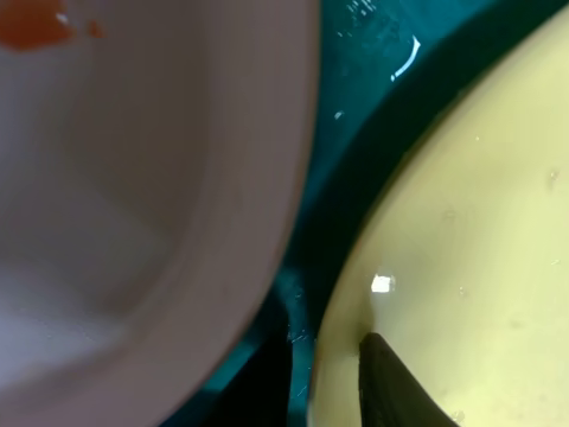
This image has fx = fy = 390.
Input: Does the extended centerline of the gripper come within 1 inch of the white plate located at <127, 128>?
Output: No
